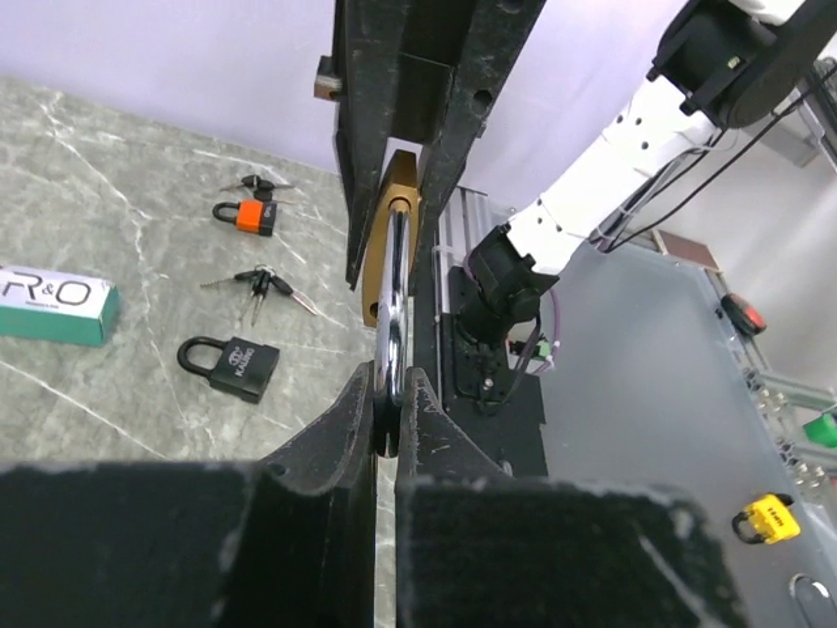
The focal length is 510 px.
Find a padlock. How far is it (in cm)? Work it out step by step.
Pixel: (242, 372)
Endpoints: (183, 343), (269, 378)
Apparent size = √((269 - 183)² + (378 - 343)²) = 93 px
True size ≈ 9.1 cm
Distance = focal length × true size / apparent size = 510 × 9.1 / 93 = 49.9 cm
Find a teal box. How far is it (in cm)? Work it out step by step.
Pixel: (45, 304)
Endpoints: (52, 339), (61, 272)
Apparent size = √((61 - 52)² + (339 - 272)²) = 68 px
True size ≈ 6.0 cm
Distance = focal length × true size / apparent size = 510 × 6.0 / 68 = 45.0 cm
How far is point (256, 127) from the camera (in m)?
0.734
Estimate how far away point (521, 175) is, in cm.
81.0
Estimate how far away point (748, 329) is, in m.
0.854
